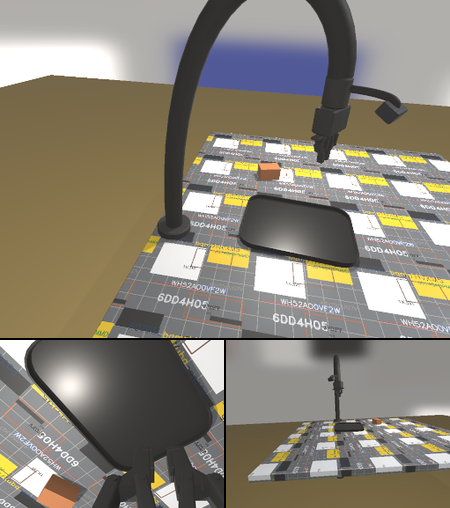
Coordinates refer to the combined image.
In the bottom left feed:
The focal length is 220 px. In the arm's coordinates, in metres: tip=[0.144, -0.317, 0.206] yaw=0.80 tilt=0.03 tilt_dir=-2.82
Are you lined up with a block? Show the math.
Block: pixel (59, 493)
Where the gripper would land: (153, 364)
Error right in the picture ~ -0.203 m
Error up in the picture ~ -0.265 m
Picture right, in the arm's axes = (cos(yaw), sin(yaw)) = (cos(0.80), sin(0.80)) = (0.697, 0.717)
Picture up, in the arm's axes = (-sin(yaw), cos(yaw)) = (-0.717, 0.697)
Move = error right * picture right + error up * picture up = -0.203 * (0.697, 0.717) + (-0.265) * (-0.717, 0.697) = (0.049, -0.330) m
New position = tip + move = (0.144, -0.317) + (0.049, -0.330) = (0.193, -0.647) m
Length of the move = sqrt(0.049**2 + (-0.330)**2) = 0.334 m
Lined up (within 0.02 m)? 0.334 >= 0.02, so no
